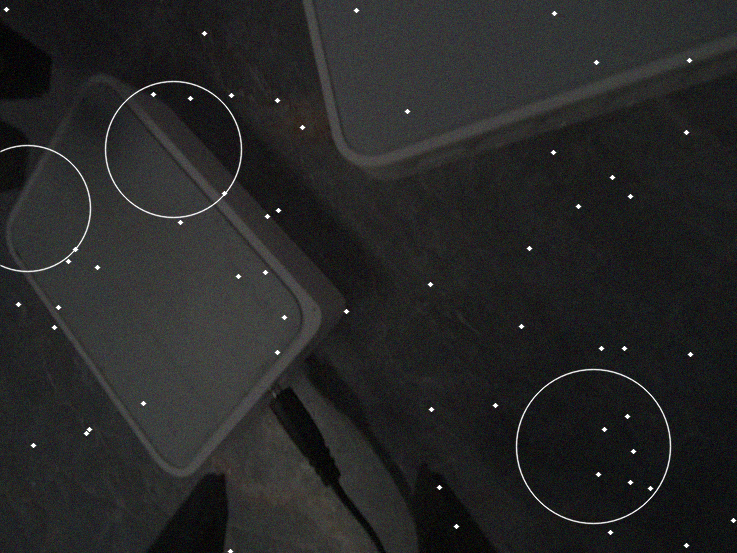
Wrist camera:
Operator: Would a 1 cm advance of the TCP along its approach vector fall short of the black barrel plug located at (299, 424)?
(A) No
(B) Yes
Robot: (B)
